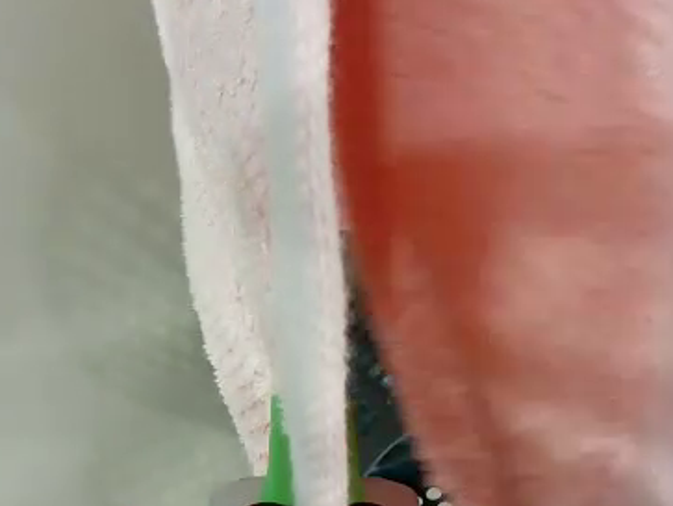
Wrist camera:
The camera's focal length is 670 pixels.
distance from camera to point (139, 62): 45 centimeters
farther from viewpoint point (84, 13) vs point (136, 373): point (136, 373)
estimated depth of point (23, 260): 46 centimeters
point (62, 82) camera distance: 44 centimeters
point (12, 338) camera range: 47 centimeters
